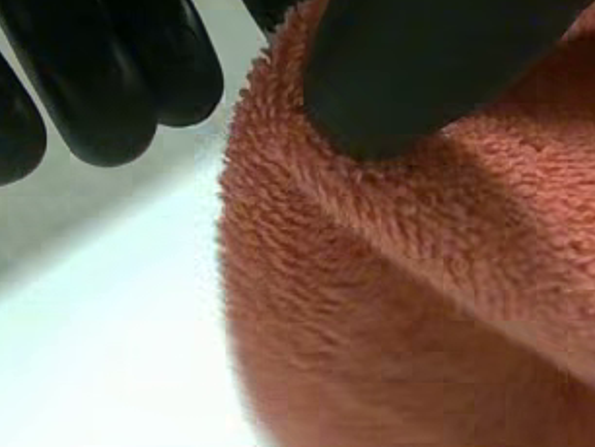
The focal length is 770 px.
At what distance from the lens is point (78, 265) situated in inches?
25.43

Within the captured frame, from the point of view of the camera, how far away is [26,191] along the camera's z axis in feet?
2.25

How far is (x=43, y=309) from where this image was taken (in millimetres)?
586

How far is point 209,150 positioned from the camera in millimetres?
800

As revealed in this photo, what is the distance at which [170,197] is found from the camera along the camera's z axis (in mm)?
716
